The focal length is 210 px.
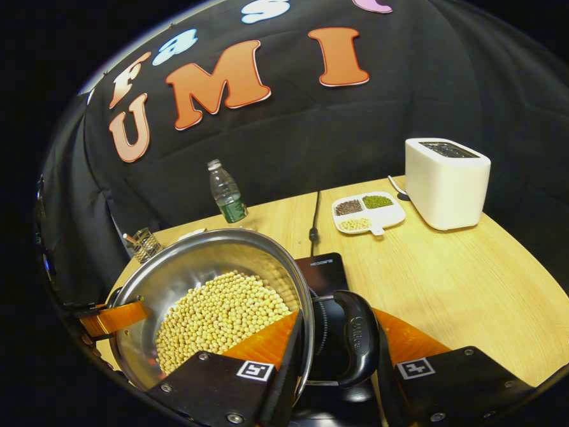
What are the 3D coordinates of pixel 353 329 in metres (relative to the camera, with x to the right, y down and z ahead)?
(0.035, 0.075, 0.094)

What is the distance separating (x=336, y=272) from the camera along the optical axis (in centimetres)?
25.8

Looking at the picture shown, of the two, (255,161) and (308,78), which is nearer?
(308,78)

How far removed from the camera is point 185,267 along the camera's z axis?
25.8cm

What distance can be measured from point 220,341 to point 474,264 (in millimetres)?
376

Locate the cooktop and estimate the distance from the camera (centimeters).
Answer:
(322, 268), 27.3 centimeters

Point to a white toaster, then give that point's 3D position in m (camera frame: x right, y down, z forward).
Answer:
(448, 183), at (0.250, -0.058, 0.240)

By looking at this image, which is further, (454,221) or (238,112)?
(238,112)

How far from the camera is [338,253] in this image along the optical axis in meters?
0.29

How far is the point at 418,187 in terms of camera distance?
0.35 meters

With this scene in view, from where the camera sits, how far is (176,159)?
68.5cm

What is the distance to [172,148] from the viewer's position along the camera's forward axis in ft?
2.17

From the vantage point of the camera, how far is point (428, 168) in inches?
11.02

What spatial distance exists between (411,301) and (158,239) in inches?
35.49

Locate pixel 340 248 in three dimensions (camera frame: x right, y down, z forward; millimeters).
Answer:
(105, 76, 372)

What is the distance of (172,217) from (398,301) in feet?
3.02

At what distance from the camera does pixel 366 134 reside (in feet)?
1.91

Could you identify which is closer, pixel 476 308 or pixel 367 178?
pixel 476 308

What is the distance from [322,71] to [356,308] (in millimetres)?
686
